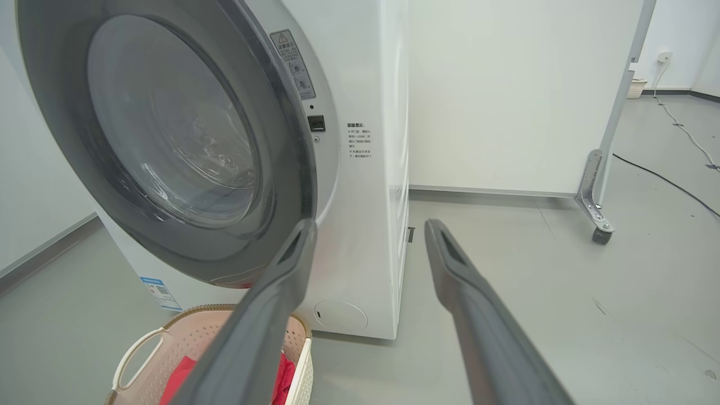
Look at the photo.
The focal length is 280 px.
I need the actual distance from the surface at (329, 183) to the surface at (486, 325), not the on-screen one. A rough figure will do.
34 centimetres.

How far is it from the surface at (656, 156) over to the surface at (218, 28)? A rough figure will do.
179 centimetres.

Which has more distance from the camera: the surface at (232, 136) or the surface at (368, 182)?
The surface at (232, 136).

